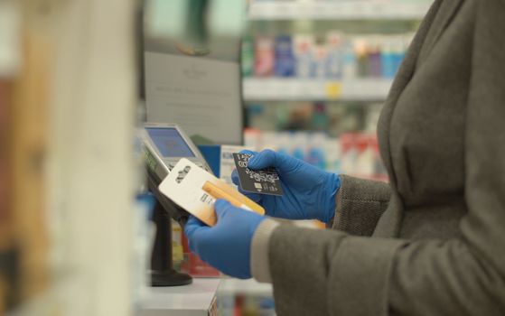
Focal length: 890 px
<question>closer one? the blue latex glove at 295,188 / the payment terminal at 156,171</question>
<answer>payment terminal</answer>
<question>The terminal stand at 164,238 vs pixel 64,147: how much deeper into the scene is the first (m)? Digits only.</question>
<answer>0.67</answer>
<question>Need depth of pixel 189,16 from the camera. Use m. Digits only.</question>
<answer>1.60</answer>
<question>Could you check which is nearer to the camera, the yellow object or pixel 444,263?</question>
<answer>pixel 444,263</answer>
